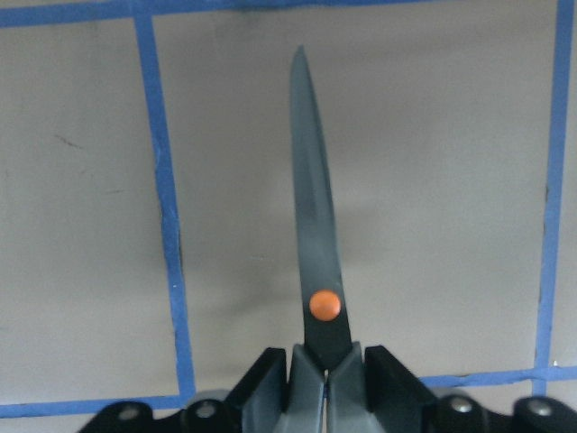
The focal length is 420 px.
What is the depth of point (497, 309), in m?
0.27
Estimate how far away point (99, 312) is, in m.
0.26
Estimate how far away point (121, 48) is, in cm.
23.1
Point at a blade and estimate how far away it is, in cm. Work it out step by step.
Position in the image: (327, 338)
Endpoints: (295, 210), (332, 206)
Size in pixels = sqrt((332 - 295)^2 + (210 - 206)^2) = 37 px
Physical size: about 1.4 cm
Depth = focal length * physical size / size in pixels = 420 * 1.4 / 37 = 15.9 cm
